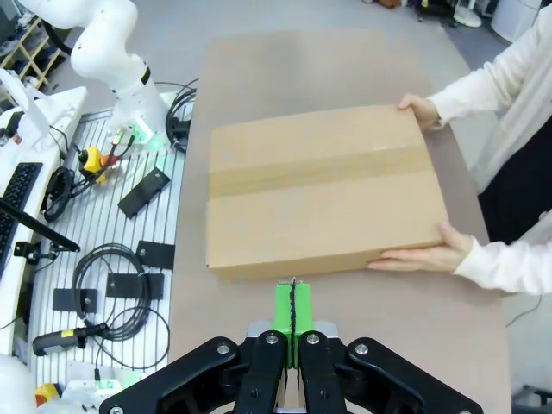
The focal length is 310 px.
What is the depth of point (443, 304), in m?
0.47
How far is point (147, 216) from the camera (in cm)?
75.7
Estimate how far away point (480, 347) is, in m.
0.43
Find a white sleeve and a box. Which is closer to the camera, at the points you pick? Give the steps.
White sleeve: at (518, 266), depth: about 36.4 cm
Box: at (316, 191), depth: about 45.7 cm
Comparison: 36.4 < 45.7
Answer: white sleeve
